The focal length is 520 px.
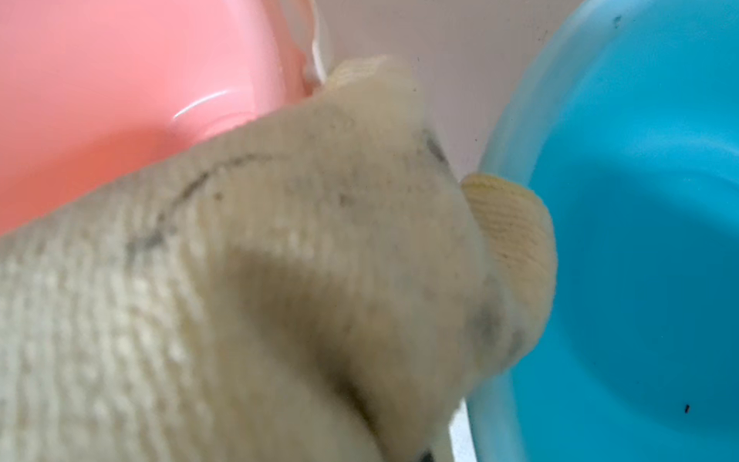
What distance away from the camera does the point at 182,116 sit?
28.3 cm

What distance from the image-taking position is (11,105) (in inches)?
9.94

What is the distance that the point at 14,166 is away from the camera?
0.266 meters

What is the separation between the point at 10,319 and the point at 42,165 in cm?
25.5

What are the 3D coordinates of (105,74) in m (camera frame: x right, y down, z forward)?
(-0.137, -0.077, 0.259)

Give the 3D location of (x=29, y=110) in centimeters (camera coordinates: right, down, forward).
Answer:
(-17.3, -5.8, 25.8)

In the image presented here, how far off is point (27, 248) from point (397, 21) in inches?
12.11

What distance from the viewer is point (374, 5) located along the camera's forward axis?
33.6 cm

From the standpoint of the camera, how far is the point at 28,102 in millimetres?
256

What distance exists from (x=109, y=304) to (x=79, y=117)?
0.254 meters

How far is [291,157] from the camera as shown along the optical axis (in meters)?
0.073

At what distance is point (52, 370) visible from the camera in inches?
2.26

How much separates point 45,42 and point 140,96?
0.164 feet

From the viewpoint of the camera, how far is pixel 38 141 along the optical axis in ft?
0.876

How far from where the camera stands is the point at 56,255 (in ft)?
0.202

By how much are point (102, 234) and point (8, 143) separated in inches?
9.97

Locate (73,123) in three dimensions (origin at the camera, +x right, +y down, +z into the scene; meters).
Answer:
(-0.157, -0.054, 0.270)

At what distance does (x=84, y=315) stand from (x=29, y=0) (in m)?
0.230
